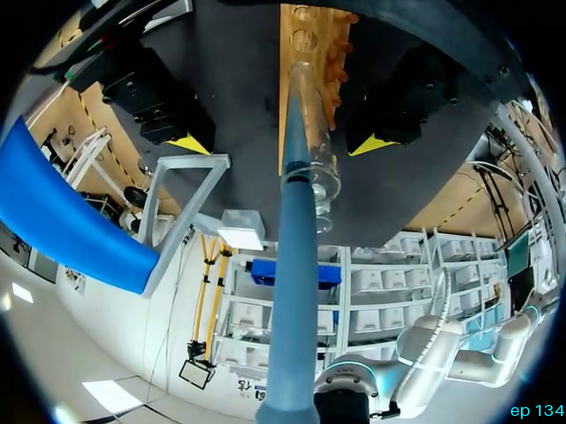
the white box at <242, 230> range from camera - 46.0 centimetres
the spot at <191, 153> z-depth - 31.9 centimetres
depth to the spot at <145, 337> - 172.8 centimetres
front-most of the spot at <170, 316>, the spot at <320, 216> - the spot at <320, 216>
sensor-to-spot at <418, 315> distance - 143.2 centimetres
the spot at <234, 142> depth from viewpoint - 29.5 centimetres
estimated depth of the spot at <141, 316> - 187.8 centimetres
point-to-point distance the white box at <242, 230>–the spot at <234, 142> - 23.2 centimetres
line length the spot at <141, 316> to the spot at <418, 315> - 360.6 centimetres
